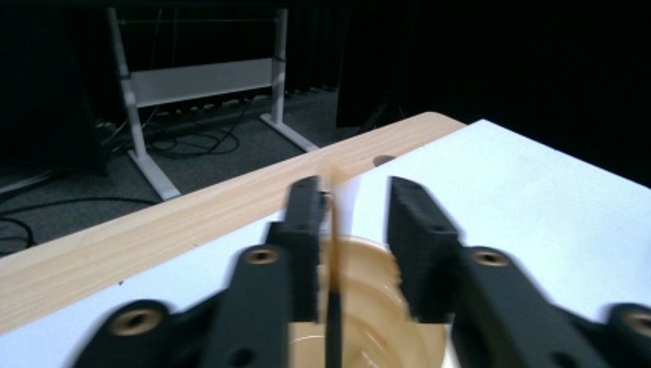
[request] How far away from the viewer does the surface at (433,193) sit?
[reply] 15.3 in.
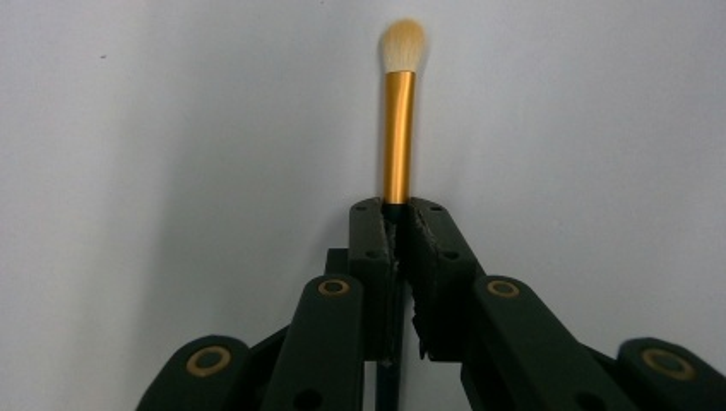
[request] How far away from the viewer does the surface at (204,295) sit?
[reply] 4.6 in.
